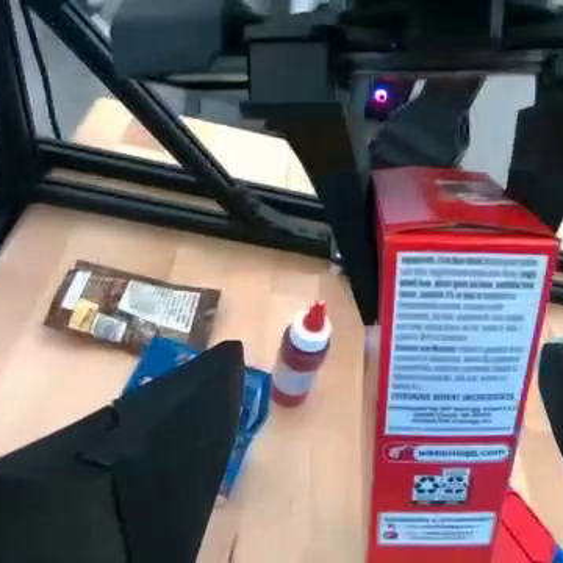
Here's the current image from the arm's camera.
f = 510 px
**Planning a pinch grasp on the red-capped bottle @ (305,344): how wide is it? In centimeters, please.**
I'd put it at 3.3 centimeters.

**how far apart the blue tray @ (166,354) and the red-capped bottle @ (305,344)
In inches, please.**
Somewhere around 4.0 inches.

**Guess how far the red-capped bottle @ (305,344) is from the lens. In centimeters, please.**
35.5 centimeters, roughly.

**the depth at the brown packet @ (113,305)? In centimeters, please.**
I'd estimate 41.1 centimeters.

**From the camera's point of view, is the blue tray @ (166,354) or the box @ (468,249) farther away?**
Farther: the blue tray

